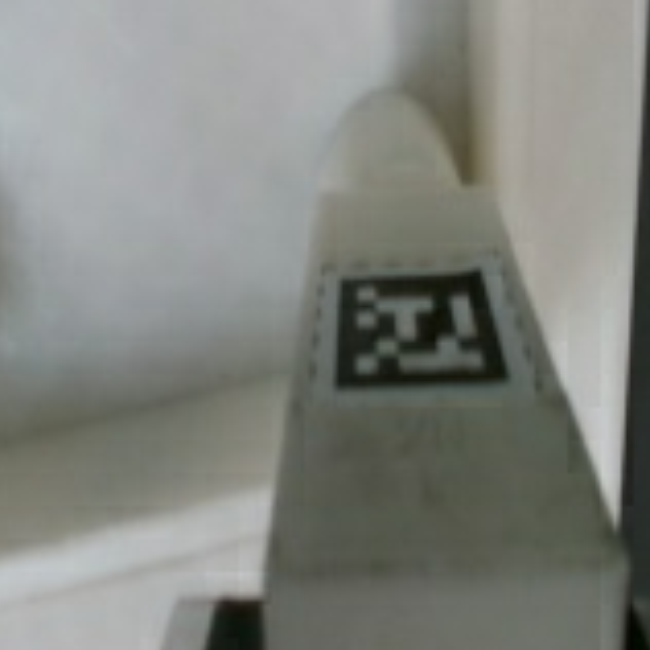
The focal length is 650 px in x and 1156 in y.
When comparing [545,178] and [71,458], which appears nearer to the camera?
[545,178]

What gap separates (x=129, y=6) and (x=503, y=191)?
7.9cm

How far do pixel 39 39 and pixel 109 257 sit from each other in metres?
0.029

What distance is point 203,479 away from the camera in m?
0.140

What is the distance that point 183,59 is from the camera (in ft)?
0.458

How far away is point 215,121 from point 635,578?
137 mm

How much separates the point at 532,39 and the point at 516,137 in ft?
0.034

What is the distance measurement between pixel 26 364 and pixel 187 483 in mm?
44

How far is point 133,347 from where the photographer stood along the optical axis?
156 mm

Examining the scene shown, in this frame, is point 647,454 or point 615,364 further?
point 647,454

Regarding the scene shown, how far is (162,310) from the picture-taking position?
15.4cm

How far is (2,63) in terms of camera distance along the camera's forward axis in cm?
13.9

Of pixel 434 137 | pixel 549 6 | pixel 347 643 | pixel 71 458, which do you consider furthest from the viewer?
pixel 71 458

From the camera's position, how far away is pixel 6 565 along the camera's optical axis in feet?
0.454

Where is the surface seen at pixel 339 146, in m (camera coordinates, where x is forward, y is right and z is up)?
(0.137, 0.003, 0.021)

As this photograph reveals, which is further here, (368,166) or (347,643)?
(368,166)

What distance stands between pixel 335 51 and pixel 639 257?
0.265 feet

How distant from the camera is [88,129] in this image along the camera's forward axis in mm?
143

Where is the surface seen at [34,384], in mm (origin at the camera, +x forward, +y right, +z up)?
(158, -67, -8)

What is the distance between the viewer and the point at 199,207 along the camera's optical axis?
0.148 metres

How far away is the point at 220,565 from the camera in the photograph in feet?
0.453

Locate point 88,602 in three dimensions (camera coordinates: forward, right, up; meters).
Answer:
(0.139, -0.048, -0.032)

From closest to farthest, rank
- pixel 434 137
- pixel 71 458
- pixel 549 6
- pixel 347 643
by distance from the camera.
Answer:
pixel 347 643
pixel 549 6
pixel 434 137
pixel 71 458
